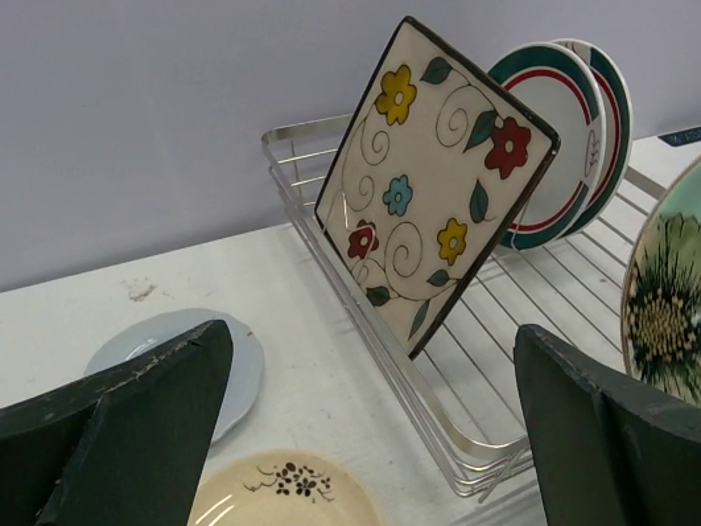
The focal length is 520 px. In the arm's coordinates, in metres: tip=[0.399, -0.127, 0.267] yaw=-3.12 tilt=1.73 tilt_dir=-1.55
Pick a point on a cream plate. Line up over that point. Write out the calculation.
Cream plate: at (287, 524)
Going straight down, the gripper lands: below the picture
Offset right in the picture ≈ -0.062 m
Offset up in the picture ≈ 0.051 m
Picture right, in the arm's axes = (cos(yaw), sin(yaw)) = (cos(-3.12), sin(-3.12)) = (-1.000, -0.022)
Picture up, in the arm's axes = (-sin(yaw), cos(yaw)) = (0.022, -1.000)
Move = offset right · picture right + offset up · picture up = -0.062 · (-1.000, -0.022) + 0.051 · (0.022, -1.000) = (0.063, -0.050) m
Target = tip + move = (0.399, -0.127) + (0.063, -0.050) = (0.462, -0.177) m
Distance to move = √(0.063² + (-0.050)²) = 0.080 m
Lined up before moving (within 0.02 m)? 0.080 ≥ 0.02, so no
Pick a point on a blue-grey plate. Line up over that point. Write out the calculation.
Blue-grey plate: at (242, 370)
Going straight down, the gripper lands: below the picture
Offset right in the picture ≈ -0.115 m
Offset up in the picture ≈ 0.173 m
Picture right, in the arm's axes = (cos(yaw), sin(yaw)) = (cos(-3.12), sin(-3.12)) = (-1.000, -0.022)
Picture up, in the arm's axes = (-sin(yaw), cos(yaw)) = (0.022, -1.000)
Move = offset right · picture right + offset up · picture up = -0.115 · (-1.000, -0.022) + 0.173 · (0.022, -1.000) = (0.119, -0.170) m
Target = tip + move = (0.399, -0.127) + (0.119, -0.170) = (0.518, -0.297) m
Distance to move = √(0.119² + (-0.170)²) = 0.208 m
Lined up before moving (within 0.02 m)? 0.208 ≥ 0.02, so no
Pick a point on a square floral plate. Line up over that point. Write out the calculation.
Square floral plate: at (432, 179)
Going straight down, the gripper lands: below the picture
Offset right in the picture ≈ 0.039 m
Offset up in the picture ≈ 0.254 m
Picture right, in the arm's axes = (cos(yaw), sin(yaw)) = (cos(-3.12), sin(-3.12)) = (-1.000, -0.022)
Picture up, in the arm's axes = (-sin(yaw), cos(yaw)) = (0.022, -1.000)
Move = offset right · picture right + offset up · picture up = 0.039 · (-1.000, -0.022) + 0.254 · (0.022, -1.000) = (-0.033, -0.255) m
Target = tip + move = (0.399, -0.127) + (-0.033, -0.255) = (0.366, -0.382) m
Distance to move = √((-0.033)² + (-0.255)²) = 0.257 m
Lined up before moving (within 0.02 m)? 0.257 ≥ 0.02, so no
